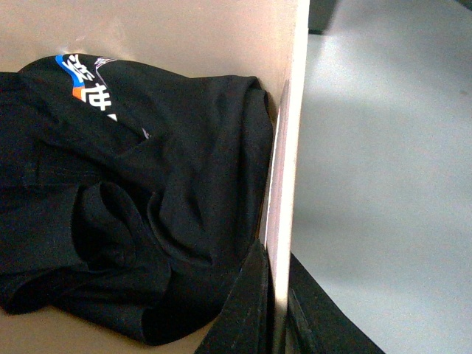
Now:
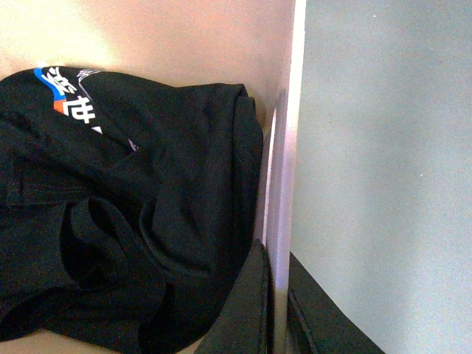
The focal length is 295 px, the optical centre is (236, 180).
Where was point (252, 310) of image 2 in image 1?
on the gripper
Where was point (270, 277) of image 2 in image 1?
on the gripper
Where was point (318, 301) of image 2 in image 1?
on the gripper
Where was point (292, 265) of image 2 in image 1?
on the gripper
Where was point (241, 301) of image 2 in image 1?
on the gripper
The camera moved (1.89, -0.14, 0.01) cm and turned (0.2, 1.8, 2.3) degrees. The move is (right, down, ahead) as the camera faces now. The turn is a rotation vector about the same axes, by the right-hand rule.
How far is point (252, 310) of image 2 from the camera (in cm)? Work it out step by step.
Match in image 1: it moves with the camera, so can't triangulate
Depth ≈ 6.8 cm
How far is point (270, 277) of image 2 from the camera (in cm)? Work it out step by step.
Match in image 1: it moves with the camera, so can't triangulate
Depth ≈ 8.5 cm
